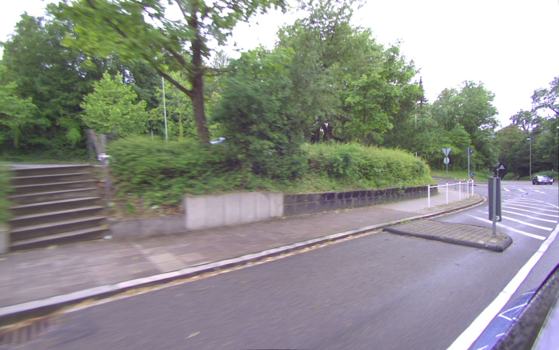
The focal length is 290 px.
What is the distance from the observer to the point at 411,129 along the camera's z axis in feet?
84.2

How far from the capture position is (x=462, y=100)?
4852 cm

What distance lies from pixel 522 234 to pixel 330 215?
4787 mm

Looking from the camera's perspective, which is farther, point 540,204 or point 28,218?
point 540,204

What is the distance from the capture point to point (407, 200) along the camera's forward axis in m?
13.3

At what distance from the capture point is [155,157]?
692cm

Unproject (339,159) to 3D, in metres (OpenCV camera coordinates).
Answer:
(2.42, -0.44, 10.98)

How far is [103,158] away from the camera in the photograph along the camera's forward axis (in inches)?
292

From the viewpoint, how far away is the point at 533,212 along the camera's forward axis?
10.8 m

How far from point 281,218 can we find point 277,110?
2.91 m

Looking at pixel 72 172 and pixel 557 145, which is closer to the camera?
pixel 72 172

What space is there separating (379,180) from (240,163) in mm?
7020

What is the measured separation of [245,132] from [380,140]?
17937mm

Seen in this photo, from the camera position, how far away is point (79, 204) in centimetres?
611

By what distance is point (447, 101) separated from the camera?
50515 mm

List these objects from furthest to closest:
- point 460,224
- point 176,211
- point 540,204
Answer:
point 540,204 → point 460,224 → point 176,211

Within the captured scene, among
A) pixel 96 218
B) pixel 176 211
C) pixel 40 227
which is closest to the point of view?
pixel 40 227

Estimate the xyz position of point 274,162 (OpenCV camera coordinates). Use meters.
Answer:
(-0.06, -0.30, 9.52)

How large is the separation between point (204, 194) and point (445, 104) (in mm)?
56229

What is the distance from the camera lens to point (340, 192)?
10340 millimetres

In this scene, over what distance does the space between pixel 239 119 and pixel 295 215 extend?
3.26 meters

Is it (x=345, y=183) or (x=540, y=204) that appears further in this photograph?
(x=540, y=204)

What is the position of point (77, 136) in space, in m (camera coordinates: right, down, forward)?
(-27.27, -4.59, 39.74)
